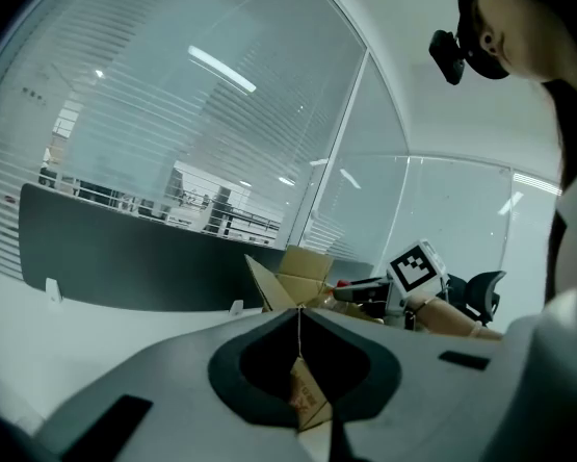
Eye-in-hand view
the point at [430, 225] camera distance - 119.4 cm
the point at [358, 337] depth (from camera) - 5.9 cm
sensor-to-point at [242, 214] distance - 50.9 cm
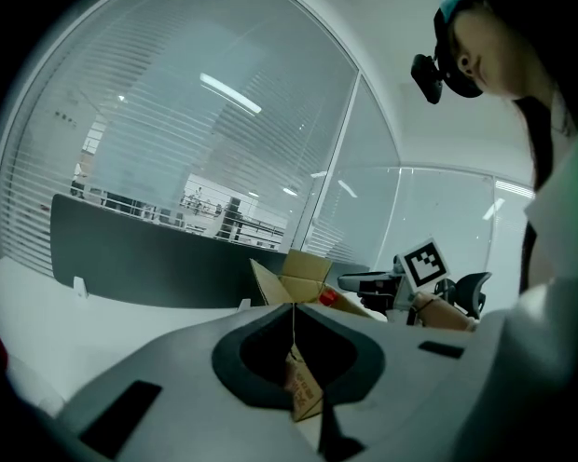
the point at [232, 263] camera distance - 42.4 cm
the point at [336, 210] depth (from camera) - 75.0 cm
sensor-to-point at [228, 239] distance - 47.0 cm
